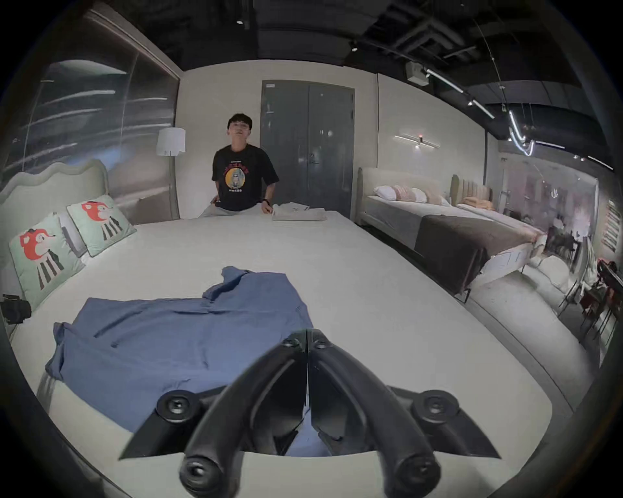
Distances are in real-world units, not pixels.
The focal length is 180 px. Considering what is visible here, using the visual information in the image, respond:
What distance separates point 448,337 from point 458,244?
1192 millimetres

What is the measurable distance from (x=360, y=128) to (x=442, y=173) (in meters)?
2.01

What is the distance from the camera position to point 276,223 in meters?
0.95

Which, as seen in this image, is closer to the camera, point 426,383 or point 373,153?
point 426,383

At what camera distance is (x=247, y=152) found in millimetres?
1253

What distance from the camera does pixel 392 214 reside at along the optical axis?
2.03 meters

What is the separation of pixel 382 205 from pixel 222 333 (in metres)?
2.35

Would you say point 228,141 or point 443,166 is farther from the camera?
point 443,166

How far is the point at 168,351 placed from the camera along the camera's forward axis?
221 millimetres

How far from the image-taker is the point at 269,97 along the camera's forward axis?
2.06 meters

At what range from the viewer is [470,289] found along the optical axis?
103.9 cm

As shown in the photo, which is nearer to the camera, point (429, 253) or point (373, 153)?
point (429, 253)

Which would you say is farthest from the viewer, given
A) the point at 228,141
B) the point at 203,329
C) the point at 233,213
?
the point at 228,141

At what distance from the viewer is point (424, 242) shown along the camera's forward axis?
4.872 ft

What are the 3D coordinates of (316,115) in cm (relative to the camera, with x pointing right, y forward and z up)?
(7.5, 230.5, 202.8)

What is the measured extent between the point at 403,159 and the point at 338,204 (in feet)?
4.85

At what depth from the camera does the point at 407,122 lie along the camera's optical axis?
2501 mm

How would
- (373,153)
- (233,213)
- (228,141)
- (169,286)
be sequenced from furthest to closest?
(373,153) > (228,141) > (233,213) > (169,286)

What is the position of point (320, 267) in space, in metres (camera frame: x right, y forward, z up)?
(0.026, 0.534, -0.050)

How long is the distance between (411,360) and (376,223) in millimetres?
2344

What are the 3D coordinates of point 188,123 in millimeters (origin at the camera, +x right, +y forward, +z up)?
(-1861, 1930, 1911)

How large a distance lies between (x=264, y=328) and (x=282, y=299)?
9.0 centimetres

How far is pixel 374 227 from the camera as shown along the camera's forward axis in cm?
256.8
